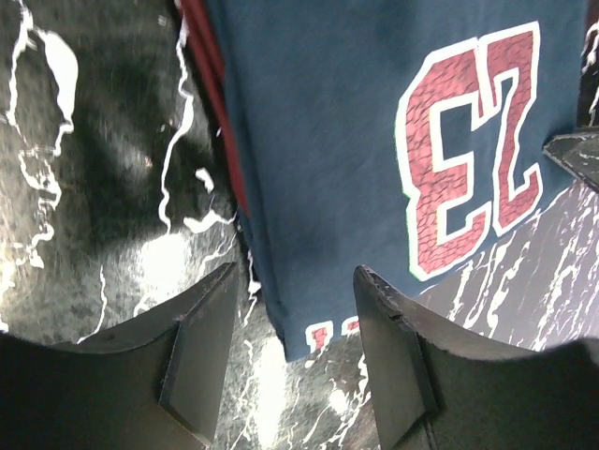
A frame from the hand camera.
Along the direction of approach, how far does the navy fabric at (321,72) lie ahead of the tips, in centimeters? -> 5.0 cm
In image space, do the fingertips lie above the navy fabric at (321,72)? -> no
